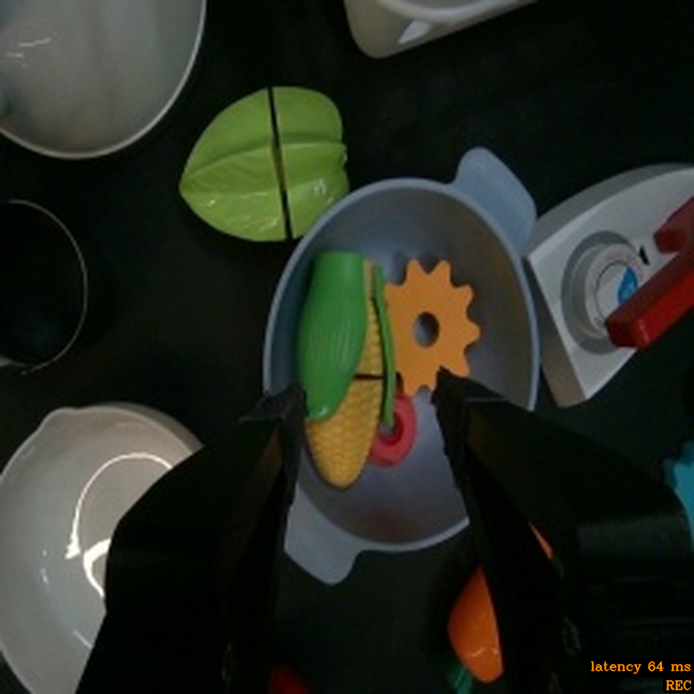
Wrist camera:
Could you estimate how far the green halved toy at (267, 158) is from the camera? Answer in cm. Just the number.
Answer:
18.0
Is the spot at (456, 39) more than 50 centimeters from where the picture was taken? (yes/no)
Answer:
No.
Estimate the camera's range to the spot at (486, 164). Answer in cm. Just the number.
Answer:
20.4
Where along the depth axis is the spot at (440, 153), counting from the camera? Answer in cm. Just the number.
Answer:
21.2
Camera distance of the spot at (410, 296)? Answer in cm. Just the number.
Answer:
19.4
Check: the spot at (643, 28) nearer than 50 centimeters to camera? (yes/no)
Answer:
Yes.
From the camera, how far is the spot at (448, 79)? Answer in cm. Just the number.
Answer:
21.2
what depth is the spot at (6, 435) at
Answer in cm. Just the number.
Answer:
20.1
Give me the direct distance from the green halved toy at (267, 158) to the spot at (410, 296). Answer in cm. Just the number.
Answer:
7.7
